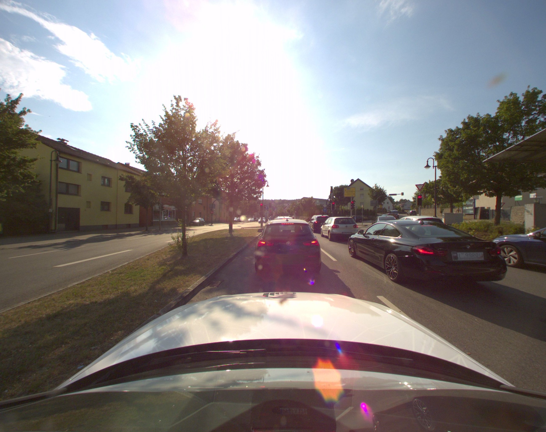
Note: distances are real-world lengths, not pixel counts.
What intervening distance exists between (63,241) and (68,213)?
24.9 feet

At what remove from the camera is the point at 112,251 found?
9393 millimetres

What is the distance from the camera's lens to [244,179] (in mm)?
14912

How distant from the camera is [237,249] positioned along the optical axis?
8848mm

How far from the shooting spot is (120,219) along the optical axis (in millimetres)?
24804

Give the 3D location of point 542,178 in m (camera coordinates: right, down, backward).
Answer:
(17.00, -2.32, -13.09)

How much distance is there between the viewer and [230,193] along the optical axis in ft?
63.0

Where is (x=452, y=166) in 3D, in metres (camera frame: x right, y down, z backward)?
(11.14, -2.98, -12.94)

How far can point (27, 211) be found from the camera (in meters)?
15.9

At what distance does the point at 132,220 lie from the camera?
26875 mm

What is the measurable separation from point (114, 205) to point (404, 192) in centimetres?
5667

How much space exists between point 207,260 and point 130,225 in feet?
85.6

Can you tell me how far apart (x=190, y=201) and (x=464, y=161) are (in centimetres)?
3379

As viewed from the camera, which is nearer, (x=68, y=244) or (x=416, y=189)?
(x=68, y=244)

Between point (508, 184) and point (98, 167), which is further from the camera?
point (98, 167)

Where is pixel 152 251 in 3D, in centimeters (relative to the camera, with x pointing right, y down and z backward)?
(-547, 161, -898)

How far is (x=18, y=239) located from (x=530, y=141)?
2935cm

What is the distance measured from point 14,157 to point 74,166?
32.7 feet

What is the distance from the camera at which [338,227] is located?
12040mm

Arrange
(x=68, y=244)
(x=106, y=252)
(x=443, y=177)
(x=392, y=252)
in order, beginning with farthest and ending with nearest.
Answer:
1. (x=443, y=177)
2. (x=68, y=244)
3. (x=106, y=252)
4. (x=392, y=252)

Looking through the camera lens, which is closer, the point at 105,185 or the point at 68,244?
the point at 68,244

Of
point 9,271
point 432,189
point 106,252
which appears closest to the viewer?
point 9,271

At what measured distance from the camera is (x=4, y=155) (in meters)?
11.6
